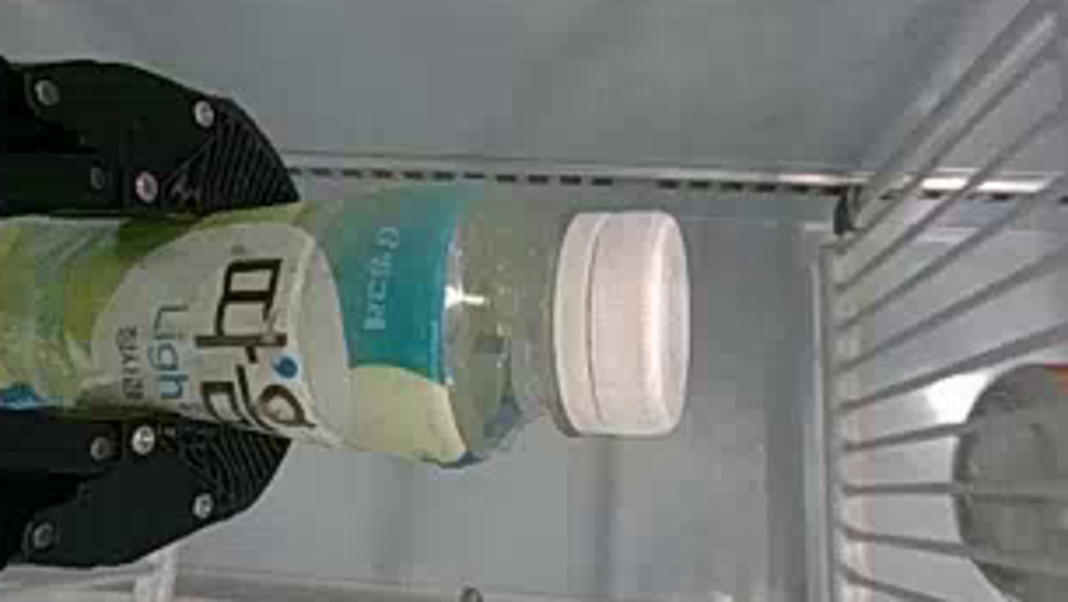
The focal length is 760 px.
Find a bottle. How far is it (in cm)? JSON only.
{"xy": [397, 320], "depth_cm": 12.3}
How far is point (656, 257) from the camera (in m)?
0.120
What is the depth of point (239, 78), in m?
0.275
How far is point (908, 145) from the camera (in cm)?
26.6
